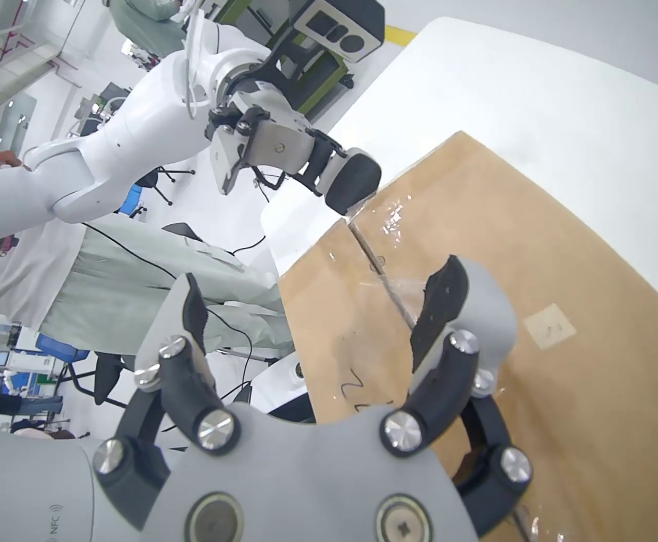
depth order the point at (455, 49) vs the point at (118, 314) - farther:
the point at (118, 314)
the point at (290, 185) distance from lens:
59.7cm
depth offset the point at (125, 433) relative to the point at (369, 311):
-14.7cm
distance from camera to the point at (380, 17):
15.6cm
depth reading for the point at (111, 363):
139.4cm
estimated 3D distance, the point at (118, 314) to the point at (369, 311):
63.9cm
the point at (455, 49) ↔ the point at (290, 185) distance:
42.6cm
